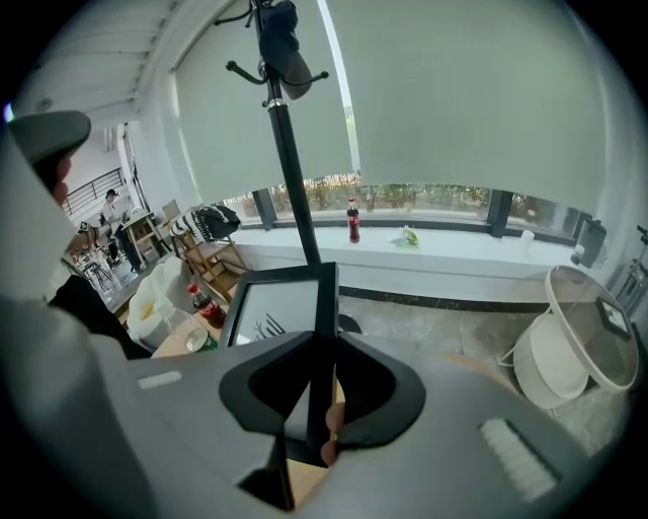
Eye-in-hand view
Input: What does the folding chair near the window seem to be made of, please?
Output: The folding chair seems to be made of wood.
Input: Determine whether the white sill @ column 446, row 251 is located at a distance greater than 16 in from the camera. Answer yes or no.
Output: Yes
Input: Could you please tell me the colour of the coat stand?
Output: Black
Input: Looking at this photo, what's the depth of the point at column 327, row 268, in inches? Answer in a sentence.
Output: The camera sees the point at column 327, row 268 at a depth of 5.1 in.
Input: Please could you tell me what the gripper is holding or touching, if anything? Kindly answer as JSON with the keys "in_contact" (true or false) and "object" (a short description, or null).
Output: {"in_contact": true, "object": "black-framed rectangular item with a pale panel"}
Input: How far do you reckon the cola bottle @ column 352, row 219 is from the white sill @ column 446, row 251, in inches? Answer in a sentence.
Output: The estimated distance from the white sill @ column 446, row 251 to the cola bottle @ column 352, row 219 is 19.2 in.
